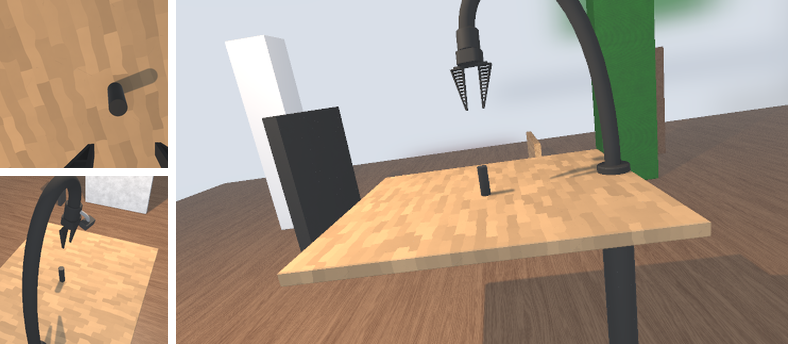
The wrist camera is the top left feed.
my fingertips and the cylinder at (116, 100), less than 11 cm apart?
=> no
